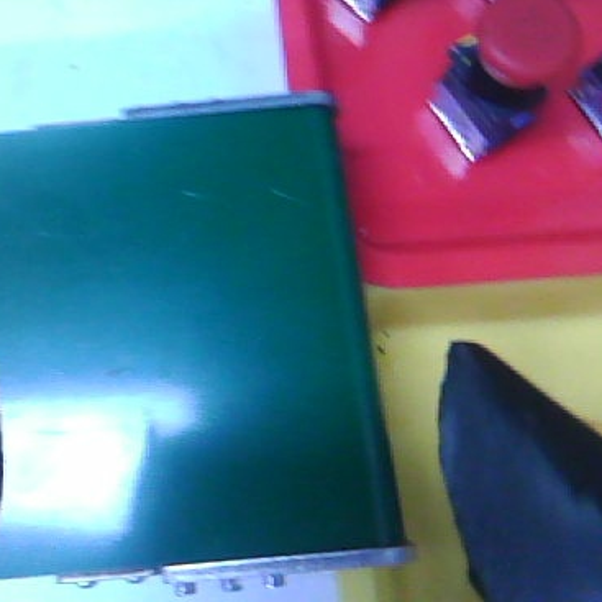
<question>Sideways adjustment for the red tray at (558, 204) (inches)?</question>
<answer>5.7 to the right</answer>
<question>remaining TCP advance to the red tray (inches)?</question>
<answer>9.3</answer>
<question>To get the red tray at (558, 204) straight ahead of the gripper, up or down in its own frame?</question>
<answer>down</answer>
